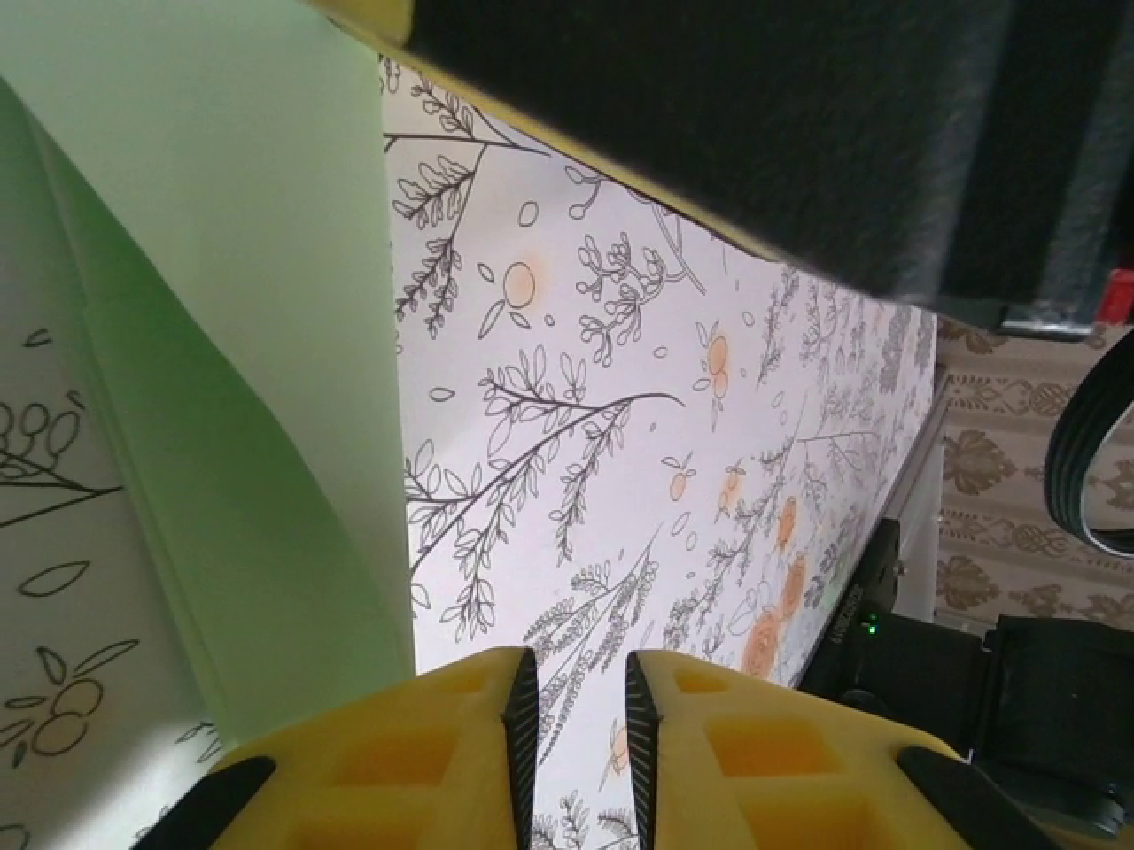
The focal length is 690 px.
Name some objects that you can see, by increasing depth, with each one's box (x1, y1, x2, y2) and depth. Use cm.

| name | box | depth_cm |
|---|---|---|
| green paper sheet | [0, 0, 408, 595] | 8.5 |
| green paper sheet | [0, 85, 413, 742] | 10.1 |

